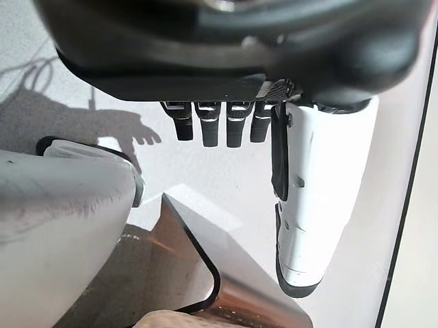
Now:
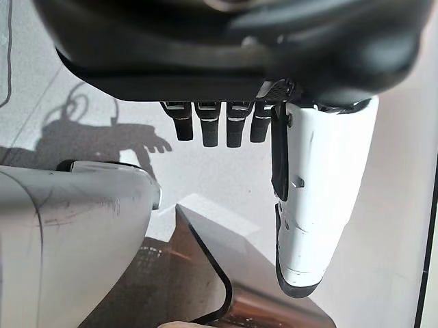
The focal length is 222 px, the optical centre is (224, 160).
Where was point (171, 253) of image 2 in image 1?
[153, 243]
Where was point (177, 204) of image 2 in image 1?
[164, 193]
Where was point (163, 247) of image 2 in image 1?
[146, 235]
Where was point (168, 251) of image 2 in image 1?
[150, 240]
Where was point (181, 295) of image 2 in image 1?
[159, 286]
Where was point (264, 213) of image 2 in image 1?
[250, 210]
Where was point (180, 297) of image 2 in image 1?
[158, 288]
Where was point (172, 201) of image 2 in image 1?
[158, 190]
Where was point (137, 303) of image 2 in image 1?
[113, 291]
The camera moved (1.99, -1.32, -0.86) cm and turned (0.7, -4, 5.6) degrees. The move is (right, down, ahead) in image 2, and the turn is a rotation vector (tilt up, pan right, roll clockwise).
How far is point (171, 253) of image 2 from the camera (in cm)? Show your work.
Same point in image 1: (153, 243)
Lens distortion: small
Corrected for the turn = (153, 243) rotated by (-0.7, 4, -5.6) degrees = (178, 250)
Disparity in x = 178 − 171 = 7 px, too small to triangulate
Estimated depth ≈ 62.0 cm
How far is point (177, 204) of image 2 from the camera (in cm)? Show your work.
Same point in image 1: (164, 193)
Lens distortion: small
Corrected for the turn = (164, 193) rotated by (-0.7, 4, -5.6) degrees = (184, 200)
Disparity in x = 184 − 177 = 7 px, too small to triangulate
Estimated depth ≈ 63.7 cm
